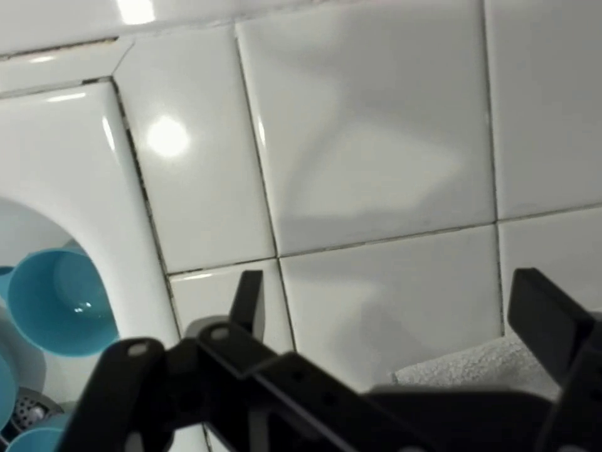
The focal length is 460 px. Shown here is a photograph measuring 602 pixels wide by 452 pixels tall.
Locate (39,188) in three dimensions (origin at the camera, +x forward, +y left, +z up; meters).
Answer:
(0.222, 0.126, 0.018)

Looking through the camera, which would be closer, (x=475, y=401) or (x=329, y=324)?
(x=475, y=401)

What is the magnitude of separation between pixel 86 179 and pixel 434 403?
0.191 metres

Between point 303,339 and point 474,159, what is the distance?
12.4 cm

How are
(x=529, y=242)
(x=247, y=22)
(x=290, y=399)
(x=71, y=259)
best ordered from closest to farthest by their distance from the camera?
(x=290, y=399)
(x=247, y=22)
(x=529, y=242)
(x=71, y=259)

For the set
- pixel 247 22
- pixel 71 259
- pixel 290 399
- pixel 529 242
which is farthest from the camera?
pixel 71 259

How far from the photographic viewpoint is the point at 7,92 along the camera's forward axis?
21.4 centimetres

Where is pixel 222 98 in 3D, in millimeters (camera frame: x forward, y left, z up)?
(212, 36, 59)

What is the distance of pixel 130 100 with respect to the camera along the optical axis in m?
0.213

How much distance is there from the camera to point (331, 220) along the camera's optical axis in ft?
0.740

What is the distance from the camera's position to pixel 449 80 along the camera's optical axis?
0.694 ft

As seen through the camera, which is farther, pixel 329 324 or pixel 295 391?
pixel 329 324

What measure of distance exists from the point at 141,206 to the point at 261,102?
7.6cm

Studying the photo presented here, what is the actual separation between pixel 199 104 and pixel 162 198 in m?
0.048

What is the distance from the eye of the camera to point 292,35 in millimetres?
207

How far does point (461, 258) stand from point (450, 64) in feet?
0.305

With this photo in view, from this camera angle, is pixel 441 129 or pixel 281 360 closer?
pixel 281 360

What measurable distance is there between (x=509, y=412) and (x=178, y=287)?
0.176 m

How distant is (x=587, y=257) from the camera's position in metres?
0.232

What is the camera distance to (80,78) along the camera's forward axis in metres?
0.213

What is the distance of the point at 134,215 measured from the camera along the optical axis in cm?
22.3

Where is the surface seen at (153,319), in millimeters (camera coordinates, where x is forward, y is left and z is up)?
(234, 75, -48)

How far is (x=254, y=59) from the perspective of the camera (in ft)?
0.685
